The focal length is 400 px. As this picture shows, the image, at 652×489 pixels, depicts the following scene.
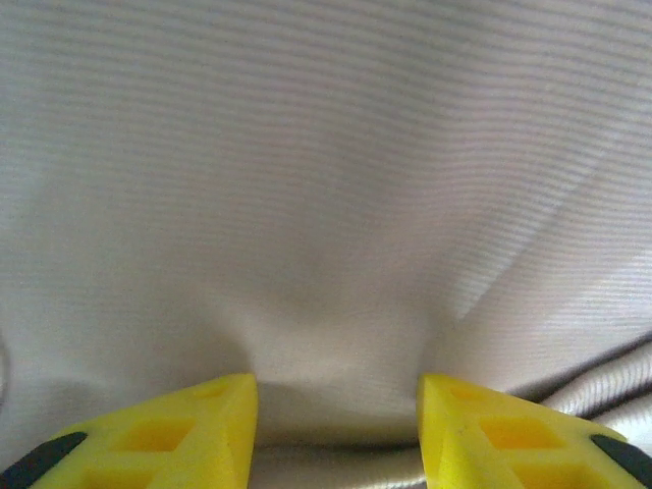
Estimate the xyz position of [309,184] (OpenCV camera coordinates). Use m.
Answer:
(-0.004, -0.010, 0.069)

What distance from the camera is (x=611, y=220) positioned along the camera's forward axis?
7.9 cm

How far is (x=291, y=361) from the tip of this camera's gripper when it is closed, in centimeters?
1.3

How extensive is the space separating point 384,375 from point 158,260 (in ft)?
0.200

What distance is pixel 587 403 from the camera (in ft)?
0.354

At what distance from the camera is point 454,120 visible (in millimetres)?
64

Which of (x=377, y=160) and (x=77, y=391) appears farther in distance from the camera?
(x=77, y=391)

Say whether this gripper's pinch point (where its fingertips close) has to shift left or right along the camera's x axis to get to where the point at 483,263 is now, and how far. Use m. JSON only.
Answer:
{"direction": "right", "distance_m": 0.030}

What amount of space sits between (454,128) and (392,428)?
0.080m

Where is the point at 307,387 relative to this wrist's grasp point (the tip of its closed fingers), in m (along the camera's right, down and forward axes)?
(-0.007, 0.001, 0.007)

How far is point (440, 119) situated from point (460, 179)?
0.48 inches

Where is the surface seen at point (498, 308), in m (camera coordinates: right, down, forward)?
(0.038, 0.014, 0.091)

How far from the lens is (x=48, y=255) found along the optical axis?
7.2cm

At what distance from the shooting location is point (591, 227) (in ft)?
0.262

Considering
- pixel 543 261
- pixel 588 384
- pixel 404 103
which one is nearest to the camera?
pixel 404 103

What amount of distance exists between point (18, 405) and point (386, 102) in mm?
111

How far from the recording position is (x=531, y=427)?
6.8cm

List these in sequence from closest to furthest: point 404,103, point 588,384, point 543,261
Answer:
point 404,103
point 543,261
point 588,384

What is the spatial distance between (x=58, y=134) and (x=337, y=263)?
51 mm

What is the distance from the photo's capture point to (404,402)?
0.104 metres

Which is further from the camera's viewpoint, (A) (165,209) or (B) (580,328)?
(B) (580,328)

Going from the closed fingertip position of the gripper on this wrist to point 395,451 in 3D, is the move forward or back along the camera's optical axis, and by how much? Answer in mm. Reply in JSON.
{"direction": "forward", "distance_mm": 17}

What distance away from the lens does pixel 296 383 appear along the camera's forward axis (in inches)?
3.90

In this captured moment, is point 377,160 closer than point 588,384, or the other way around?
point 377,160

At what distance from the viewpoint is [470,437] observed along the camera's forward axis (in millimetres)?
62

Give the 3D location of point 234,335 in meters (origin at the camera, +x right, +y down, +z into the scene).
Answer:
(-0.021, 0.020, 0.089)
